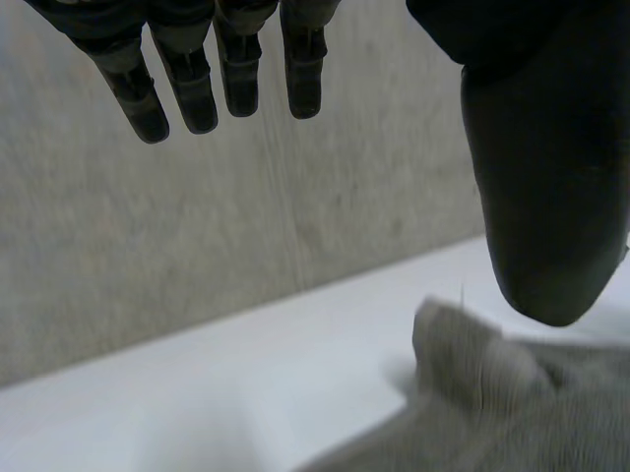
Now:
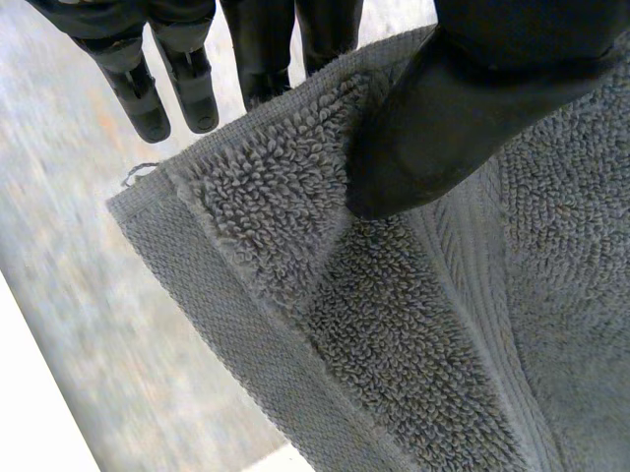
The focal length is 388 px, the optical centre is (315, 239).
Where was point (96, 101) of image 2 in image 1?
out of view
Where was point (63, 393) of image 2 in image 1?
out of view
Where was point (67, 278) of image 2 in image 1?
out of view
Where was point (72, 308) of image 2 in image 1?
out of view
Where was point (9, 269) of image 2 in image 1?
out of view
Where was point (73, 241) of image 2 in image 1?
out of view
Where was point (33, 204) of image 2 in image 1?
out of view
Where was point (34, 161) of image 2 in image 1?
out of view
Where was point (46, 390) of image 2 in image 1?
out of view
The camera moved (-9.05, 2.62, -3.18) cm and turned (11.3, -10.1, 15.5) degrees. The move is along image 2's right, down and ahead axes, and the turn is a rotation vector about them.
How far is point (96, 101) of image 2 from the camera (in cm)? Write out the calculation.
Match in image 1: out of view, so can't triangulate
Depth by eye ≈ 59.9 cm
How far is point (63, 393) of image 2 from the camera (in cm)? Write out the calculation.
Match in image 1: out of view, so can't triangulate
Depth by eye ≈ 56.0 cm
